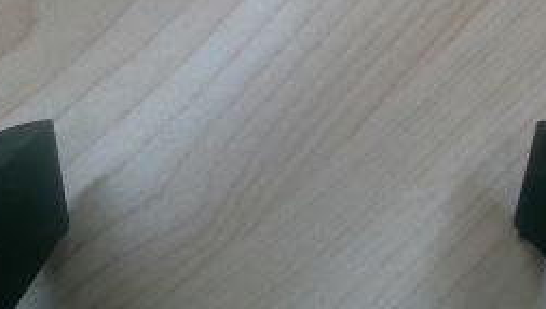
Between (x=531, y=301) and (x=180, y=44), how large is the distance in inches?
4.31

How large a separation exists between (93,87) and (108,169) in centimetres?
2.5

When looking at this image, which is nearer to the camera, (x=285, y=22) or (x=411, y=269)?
(x=411, y=269)

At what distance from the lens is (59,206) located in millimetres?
86

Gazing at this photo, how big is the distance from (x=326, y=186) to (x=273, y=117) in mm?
23

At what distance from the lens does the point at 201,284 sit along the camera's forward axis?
108 millimetres

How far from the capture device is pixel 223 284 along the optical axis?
108 mm

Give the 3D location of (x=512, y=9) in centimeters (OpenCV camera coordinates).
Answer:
(7.2, -4.4, 14.2)

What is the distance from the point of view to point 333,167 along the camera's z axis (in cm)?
12.0

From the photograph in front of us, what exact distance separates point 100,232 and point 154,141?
26mm

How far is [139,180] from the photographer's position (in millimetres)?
116

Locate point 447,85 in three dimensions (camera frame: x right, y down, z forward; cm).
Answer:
(4.8, -1.9, 13.1)

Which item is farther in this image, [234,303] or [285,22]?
[285,22]

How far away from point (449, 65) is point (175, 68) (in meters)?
0.08

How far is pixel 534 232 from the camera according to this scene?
0.09 meters

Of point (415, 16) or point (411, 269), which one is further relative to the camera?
point (415, 16)

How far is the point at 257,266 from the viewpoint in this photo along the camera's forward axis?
11.0cm

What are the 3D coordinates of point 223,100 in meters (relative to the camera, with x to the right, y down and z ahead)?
(-0.014, -0.015, 0.126)

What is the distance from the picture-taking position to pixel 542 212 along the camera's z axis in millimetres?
90

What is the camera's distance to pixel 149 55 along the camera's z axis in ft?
0.43

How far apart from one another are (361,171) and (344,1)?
55 mm
